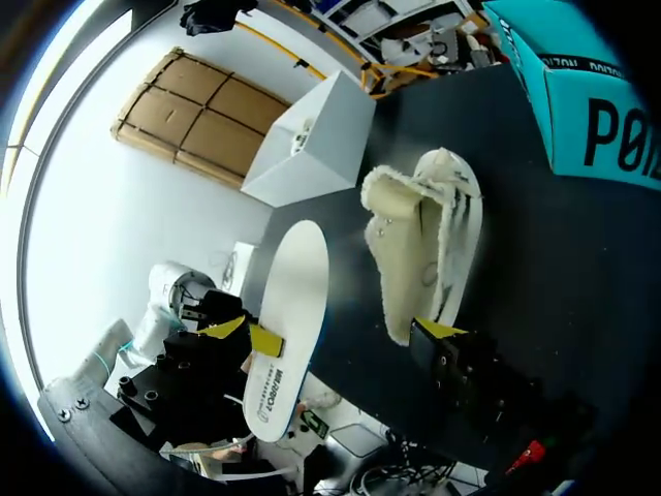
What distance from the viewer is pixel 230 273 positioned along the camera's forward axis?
1.313 metres

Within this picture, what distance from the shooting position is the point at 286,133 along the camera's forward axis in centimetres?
69.5

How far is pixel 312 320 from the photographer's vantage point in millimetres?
172

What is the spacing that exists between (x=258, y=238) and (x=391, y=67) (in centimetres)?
186.5

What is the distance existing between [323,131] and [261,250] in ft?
1.479

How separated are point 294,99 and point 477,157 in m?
1.750

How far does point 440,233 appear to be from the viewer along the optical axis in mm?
180

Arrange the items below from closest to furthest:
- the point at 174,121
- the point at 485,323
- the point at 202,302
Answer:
the point at 485,323
the point at 202,302
the point at 174,121

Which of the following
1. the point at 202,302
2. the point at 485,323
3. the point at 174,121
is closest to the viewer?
the point at 485,323

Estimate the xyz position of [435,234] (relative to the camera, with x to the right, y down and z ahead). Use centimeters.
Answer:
(13.8, -1.5, 27.0)

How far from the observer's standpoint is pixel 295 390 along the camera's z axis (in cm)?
15.3

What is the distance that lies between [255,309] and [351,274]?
14.88 inches

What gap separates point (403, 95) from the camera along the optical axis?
1.406 feet

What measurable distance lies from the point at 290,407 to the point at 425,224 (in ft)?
0.893

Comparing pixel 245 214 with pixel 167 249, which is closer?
pixel 167 249

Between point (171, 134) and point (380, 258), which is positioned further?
point (171, 134)

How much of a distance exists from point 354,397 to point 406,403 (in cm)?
8.9

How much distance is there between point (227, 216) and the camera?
1353 mm

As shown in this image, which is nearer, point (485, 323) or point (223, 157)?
point (485, 323)

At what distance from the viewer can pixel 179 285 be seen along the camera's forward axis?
0.890 feet

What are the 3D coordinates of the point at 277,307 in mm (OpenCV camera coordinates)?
(-55, 62, 210)

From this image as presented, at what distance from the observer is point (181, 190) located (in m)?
1.136

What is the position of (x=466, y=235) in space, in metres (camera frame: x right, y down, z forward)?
(0.150, -0.012, 0.212)
